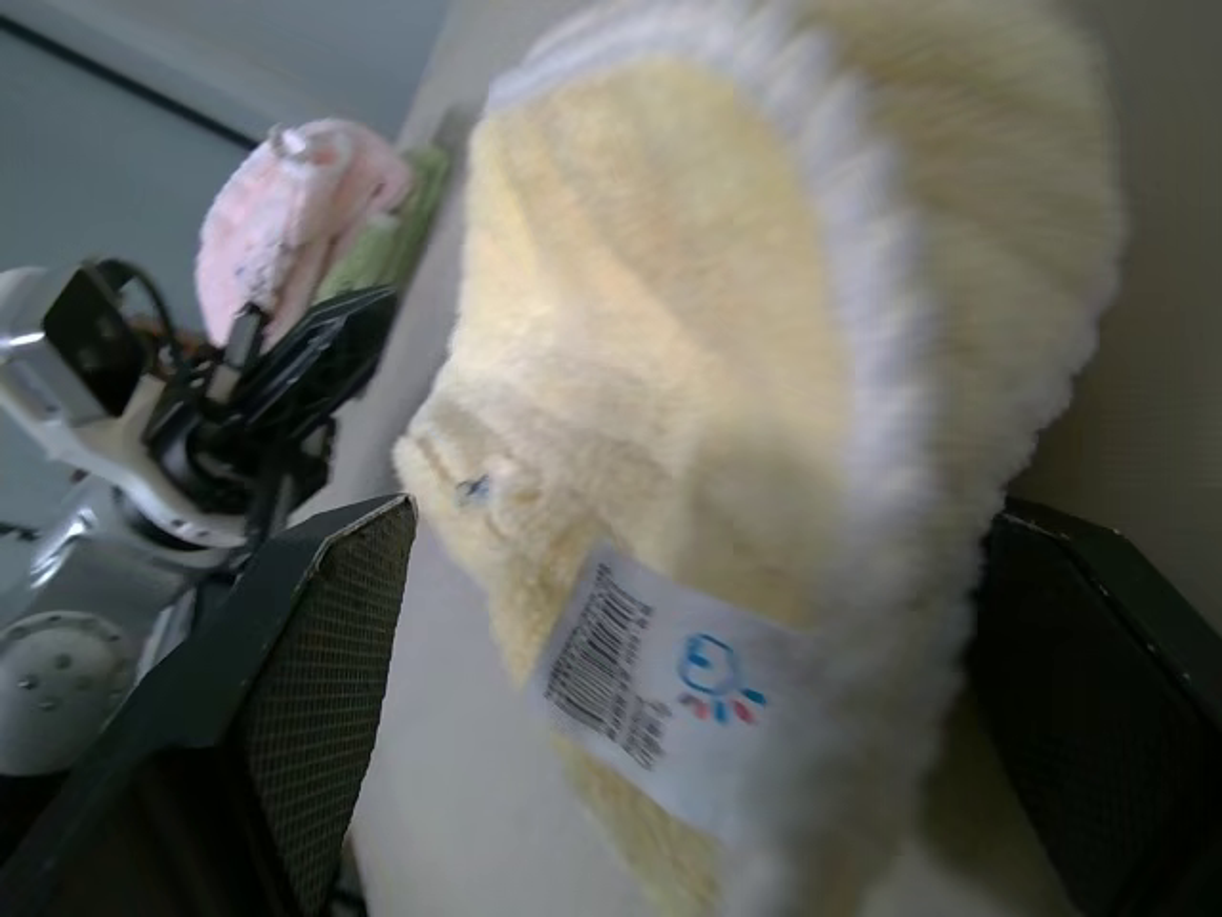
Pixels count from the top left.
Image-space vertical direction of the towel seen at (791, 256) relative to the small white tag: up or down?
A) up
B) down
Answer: A
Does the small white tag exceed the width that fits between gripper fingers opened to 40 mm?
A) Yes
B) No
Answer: B
